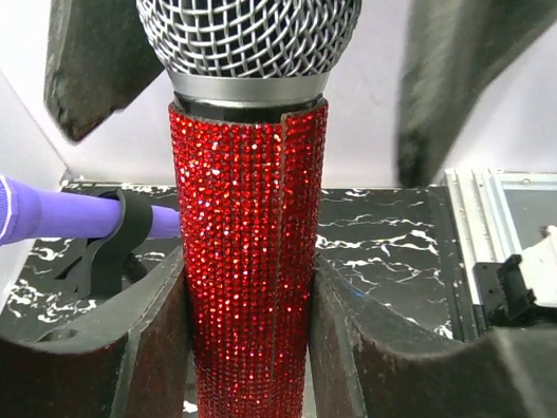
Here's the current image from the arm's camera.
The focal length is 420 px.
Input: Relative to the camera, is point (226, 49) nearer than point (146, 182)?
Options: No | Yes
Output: Yes
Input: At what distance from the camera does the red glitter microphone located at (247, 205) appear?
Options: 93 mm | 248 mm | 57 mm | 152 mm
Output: 93 mm
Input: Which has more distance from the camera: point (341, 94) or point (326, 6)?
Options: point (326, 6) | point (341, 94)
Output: point (341, 94)
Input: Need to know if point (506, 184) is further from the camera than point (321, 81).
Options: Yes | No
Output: Yes
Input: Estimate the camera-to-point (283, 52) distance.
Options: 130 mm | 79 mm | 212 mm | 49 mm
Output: 79 mm
